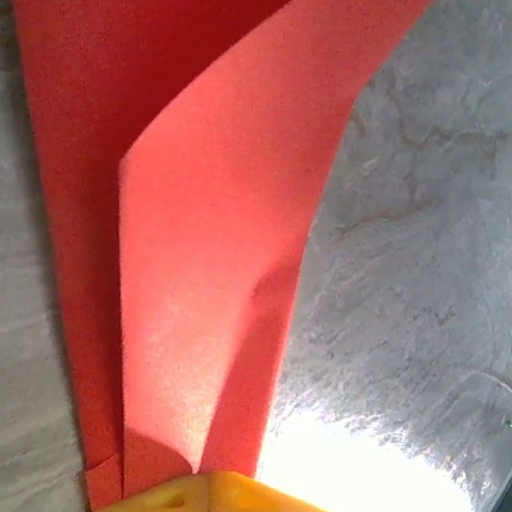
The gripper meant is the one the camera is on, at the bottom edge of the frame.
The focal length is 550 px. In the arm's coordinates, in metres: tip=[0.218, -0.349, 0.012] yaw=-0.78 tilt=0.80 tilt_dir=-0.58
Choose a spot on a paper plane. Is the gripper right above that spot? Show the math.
Paper plane: at (204, 241)
Going straight down, the gripper lands at: (194, 499)
Gap right in the image ~ -0.003 m
Gap up in the image ~ 0.045 m
Image right, in the arm's axes = (cos(yaw), sin(yaw)) = (cos(-0.78), sin(-0.78)) = (0.711, -0.703)
Image up, in the arm's axes = (-sin(yaw), cos(yaw)) = (0.703, 0.711)
Move = gap right * image right + gap up * image up = -0.003 * (0.711, -0.703) + 0.045 * (0.703, 0.711) = (0.030, 0.034) m
Goal = tip + move = (0.218, -0.349) + (0.030, 0.034) = (0.248, -0.315) m
Distance to move = sqrt(0.030**2 + 0.034**2) = 0.045 m
Lined up (within 0.02 m)? 0.045 >= 0.02, so no
